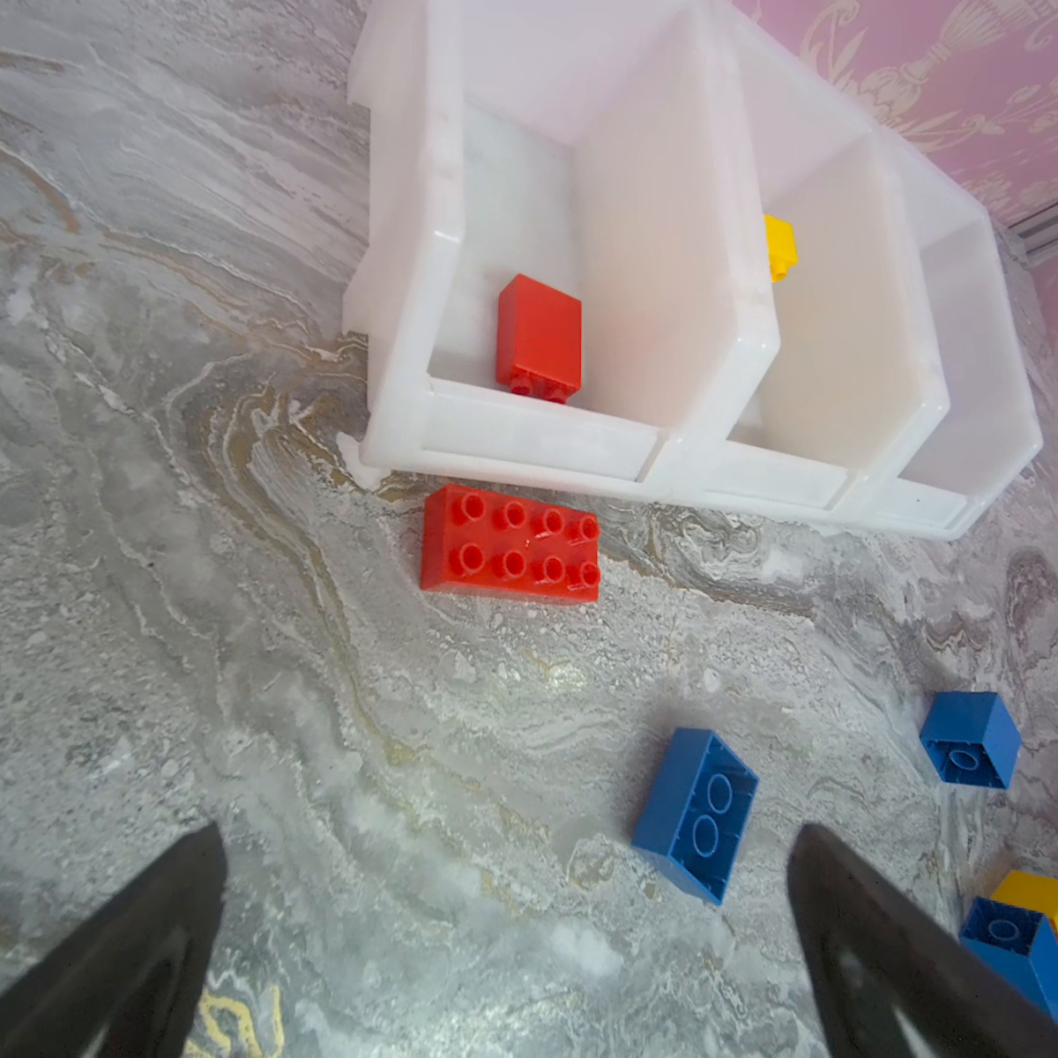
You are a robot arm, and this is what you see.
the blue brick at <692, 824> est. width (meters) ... 0.039
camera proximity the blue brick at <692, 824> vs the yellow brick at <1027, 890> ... blue brick
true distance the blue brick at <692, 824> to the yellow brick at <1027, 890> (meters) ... 0.286
